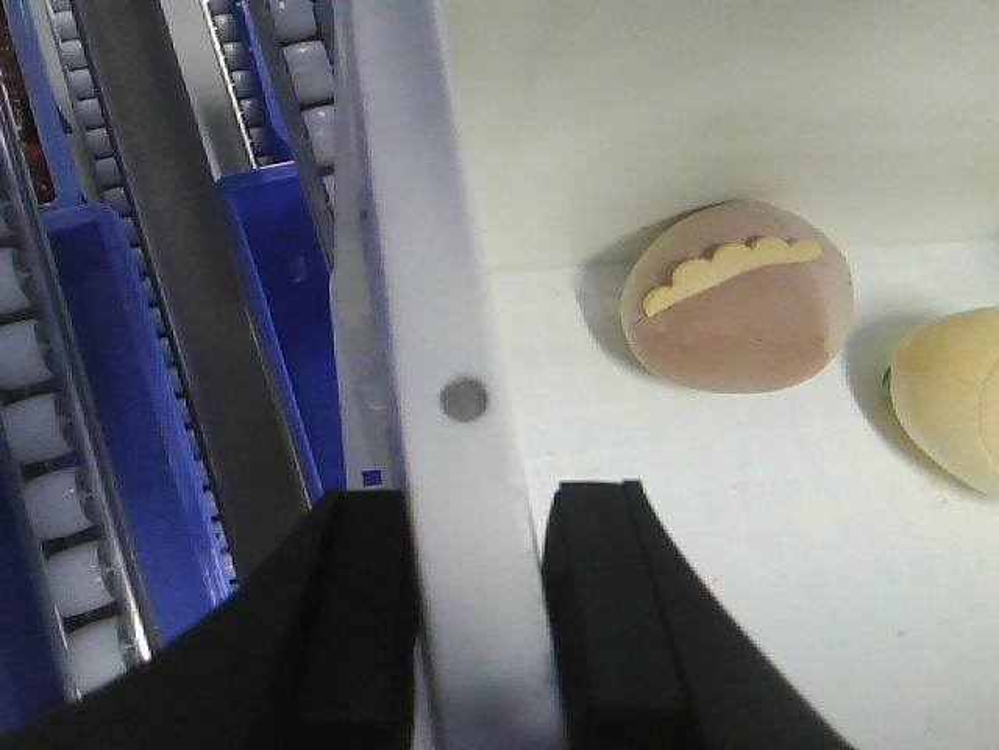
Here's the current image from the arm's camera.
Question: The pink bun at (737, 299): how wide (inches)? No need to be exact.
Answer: 4 inches.

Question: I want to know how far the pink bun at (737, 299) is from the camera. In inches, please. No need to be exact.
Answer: 11 inches.

